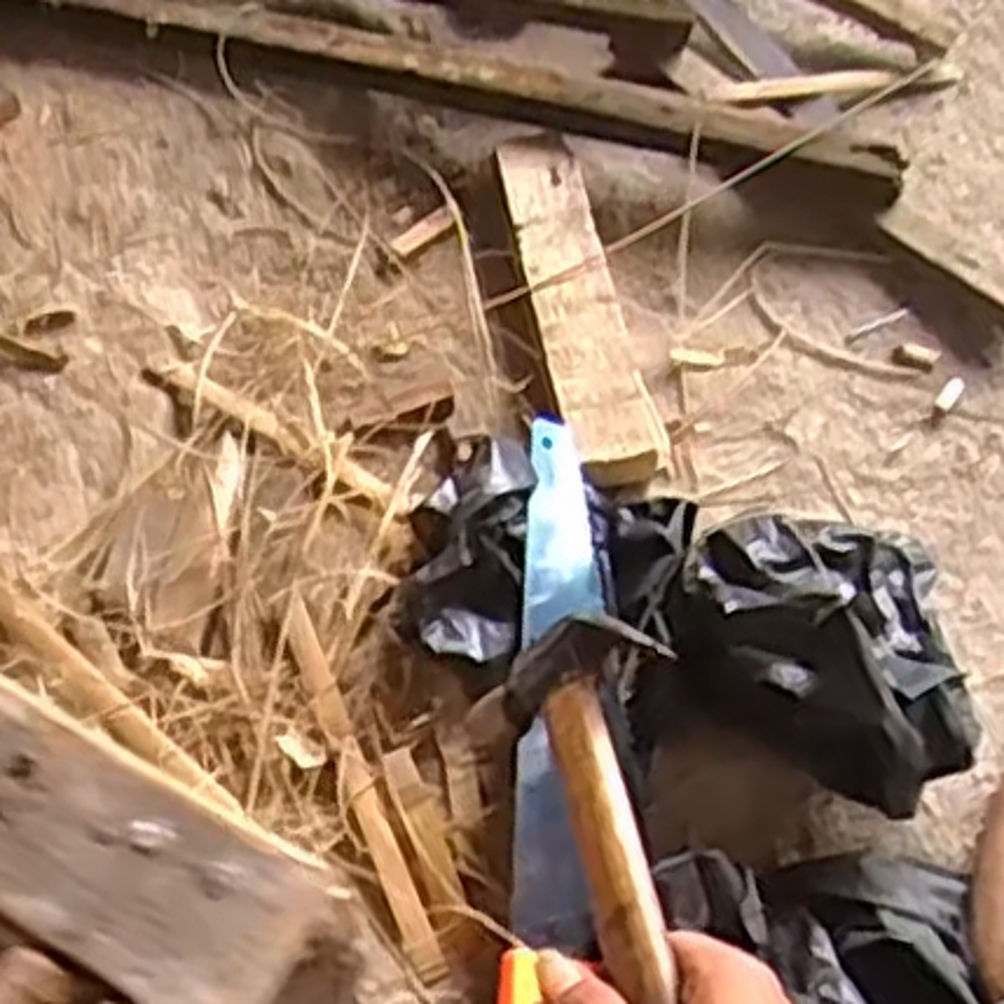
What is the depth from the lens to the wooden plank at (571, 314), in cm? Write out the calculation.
Opposite edges: (518, 142), (632, 485)
Physical span parallel to the image plane ≈ 23.4 cm
Span in the image = √((632 − 518)² + (485 − 142)²) = 361 px
Focal length ≈ 1440 px
Distance = focal length × physical span / span in the image = 1440 × 23.4 / 361 = 93.3 cm
